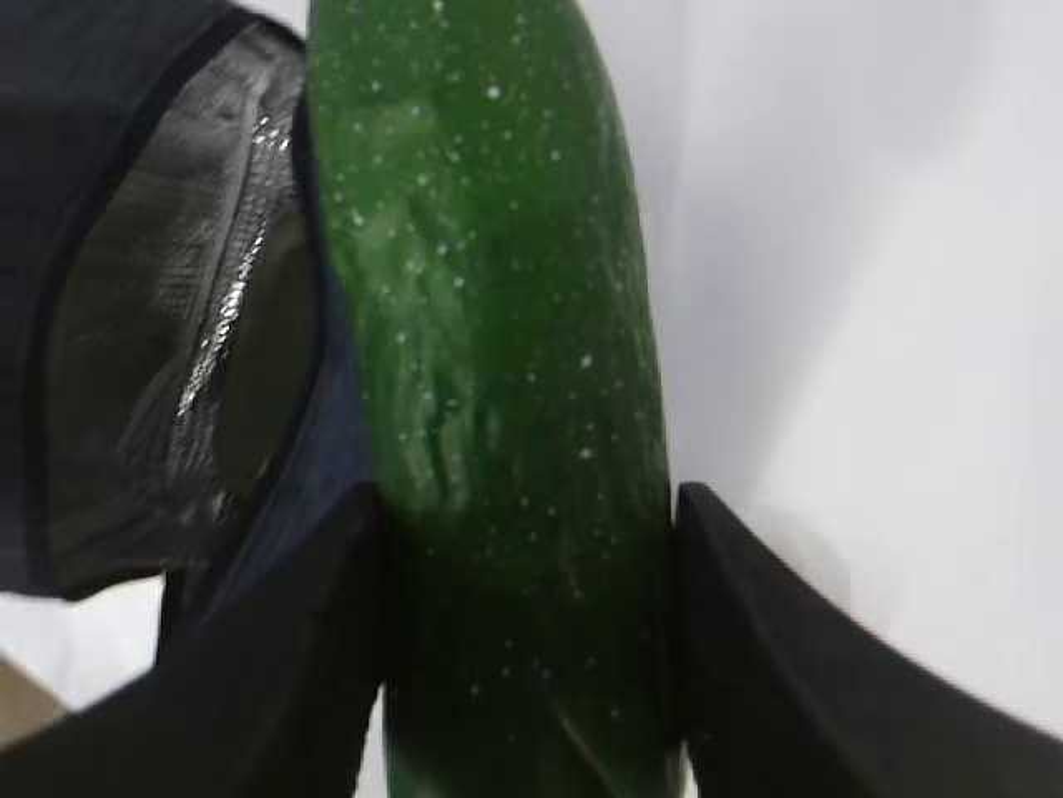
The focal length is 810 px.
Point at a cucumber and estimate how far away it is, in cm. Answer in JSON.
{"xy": [485, 236], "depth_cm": 9.6}
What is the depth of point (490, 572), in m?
0.10
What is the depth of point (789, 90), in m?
0.37
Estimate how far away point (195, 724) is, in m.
0.06
